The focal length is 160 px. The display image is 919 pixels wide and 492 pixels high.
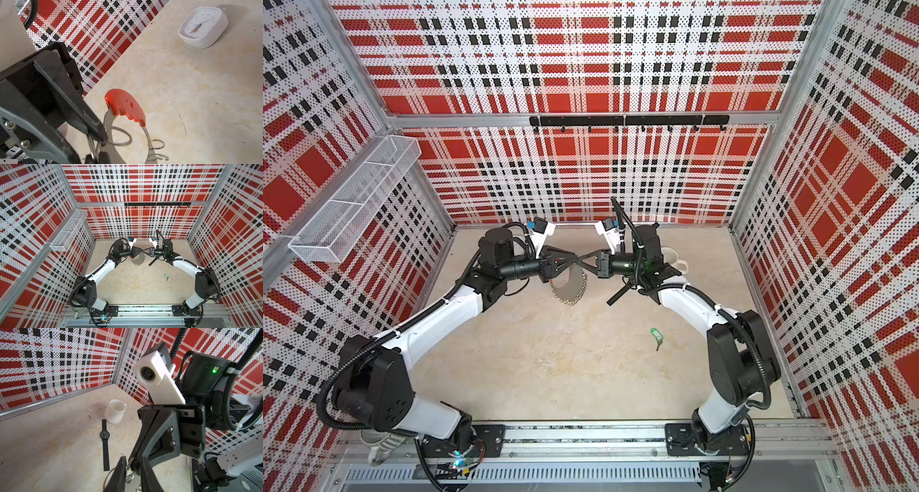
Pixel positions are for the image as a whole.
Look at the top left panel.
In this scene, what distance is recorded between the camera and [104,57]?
72.7 cm

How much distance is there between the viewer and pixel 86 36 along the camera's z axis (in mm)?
648

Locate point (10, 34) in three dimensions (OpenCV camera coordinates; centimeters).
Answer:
(-9.4, -3.5, 10.8)

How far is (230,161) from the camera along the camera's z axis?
0.30m

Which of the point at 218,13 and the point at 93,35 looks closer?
the point at 218,13

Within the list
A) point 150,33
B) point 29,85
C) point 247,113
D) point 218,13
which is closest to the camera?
point 29,85

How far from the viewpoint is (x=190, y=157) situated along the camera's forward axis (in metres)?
0.34

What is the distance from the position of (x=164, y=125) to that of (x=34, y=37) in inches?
20.99

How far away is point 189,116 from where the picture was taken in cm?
38.1

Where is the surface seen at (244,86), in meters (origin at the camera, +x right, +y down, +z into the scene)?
(0.203, 0.007, 0.354)

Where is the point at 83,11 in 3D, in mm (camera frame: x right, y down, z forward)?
(-190, -262, 604)

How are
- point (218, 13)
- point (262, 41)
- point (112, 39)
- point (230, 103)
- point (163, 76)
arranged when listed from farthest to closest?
point (112, 39), point (163, 76), point (218, 13), point (262, 41), point (230, 103)

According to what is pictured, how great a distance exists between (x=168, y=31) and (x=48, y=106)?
0.51 meters

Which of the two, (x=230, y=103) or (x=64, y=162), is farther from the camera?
(x=230, y=103)

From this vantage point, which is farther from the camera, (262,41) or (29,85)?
(262,41)

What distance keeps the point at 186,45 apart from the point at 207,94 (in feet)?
0.54

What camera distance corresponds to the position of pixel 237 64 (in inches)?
15.15

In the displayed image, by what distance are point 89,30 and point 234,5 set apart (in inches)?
18.37

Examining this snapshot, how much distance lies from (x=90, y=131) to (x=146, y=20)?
2.340 feet

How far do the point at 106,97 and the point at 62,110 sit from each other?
43mm

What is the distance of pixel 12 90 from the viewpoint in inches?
4.00

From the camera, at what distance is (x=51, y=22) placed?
56.2cm

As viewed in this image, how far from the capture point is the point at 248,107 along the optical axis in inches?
13.10
